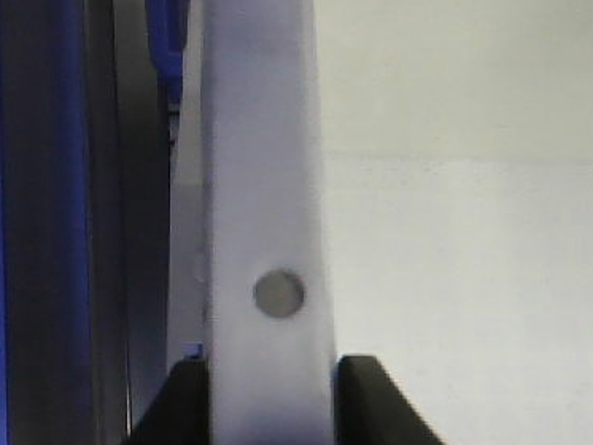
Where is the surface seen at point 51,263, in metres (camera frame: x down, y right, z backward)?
(0.017, -0.105, -0.337)

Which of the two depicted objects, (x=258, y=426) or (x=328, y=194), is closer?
(x=258, y=426)

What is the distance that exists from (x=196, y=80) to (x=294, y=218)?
0.143 ft

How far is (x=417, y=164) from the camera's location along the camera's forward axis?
33.3 centimetres

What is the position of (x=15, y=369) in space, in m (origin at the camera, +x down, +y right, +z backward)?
(0.060, -0.115, -0.320)

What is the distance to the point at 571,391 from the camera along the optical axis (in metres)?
0.315

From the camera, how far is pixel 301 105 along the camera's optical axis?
0.356 feet

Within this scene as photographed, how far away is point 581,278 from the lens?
0.339m

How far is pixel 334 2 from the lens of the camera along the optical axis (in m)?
0.236

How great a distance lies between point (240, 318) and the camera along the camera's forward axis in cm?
9.6

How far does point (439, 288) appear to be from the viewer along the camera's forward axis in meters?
0.337

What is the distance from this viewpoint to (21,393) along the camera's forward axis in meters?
0.317

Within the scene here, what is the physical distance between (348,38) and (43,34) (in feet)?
0.605

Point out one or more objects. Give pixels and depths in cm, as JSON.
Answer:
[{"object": "rim wall", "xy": [263, 107], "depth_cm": 10.8}]

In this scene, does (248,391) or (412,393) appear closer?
(248,391)

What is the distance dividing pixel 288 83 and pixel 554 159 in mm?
246

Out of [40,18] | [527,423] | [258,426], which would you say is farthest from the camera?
[40,18]

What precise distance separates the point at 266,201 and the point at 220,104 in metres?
0.017
